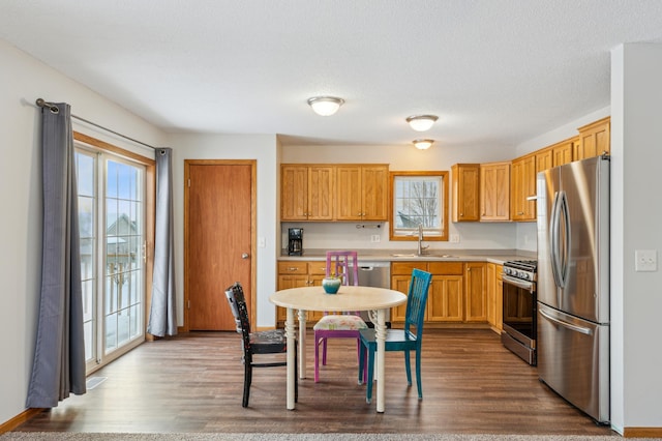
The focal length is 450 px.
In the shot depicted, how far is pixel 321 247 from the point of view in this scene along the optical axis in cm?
627

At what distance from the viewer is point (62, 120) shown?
3139 mm

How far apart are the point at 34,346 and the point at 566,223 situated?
148 inches

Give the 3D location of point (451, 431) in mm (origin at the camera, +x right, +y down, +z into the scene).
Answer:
(760, 1327, 2850)

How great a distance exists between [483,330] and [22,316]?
4799 mm

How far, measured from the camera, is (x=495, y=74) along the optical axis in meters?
3.32

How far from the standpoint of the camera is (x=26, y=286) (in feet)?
9.75

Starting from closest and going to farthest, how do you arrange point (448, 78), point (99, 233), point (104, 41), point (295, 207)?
point (104, 41)
point (448, 78)
point (99, 233)
point (295, 207)

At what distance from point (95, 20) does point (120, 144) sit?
6.62 feet

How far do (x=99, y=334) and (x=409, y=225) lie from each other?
403 centimetres

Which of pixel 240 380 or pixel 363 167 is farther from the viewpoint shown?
pixel 363 167

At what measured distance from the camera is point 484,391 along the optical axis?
11.6 ft

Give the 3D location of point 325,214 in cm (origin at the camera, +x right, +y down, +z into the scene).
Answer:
(-8, -8, 596)

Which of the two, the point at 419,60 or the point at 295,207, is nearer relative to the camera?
the point at 419,60

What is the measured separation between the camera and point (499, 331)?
5359 millimetres

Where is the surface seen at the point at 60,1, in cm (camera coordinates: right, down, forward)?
(-136, -110, 227)

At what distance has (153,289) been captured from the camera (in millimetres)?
5027

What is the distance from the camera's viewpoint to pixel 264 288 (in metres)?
5.45

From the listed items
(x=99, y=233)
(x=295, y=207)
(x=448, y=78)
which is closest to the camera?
(x=448, y=78)

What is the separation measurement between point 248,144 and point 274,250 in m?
1.32

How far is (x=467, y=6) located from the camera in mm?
2303

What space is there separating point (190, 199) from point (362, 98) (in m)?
2.63
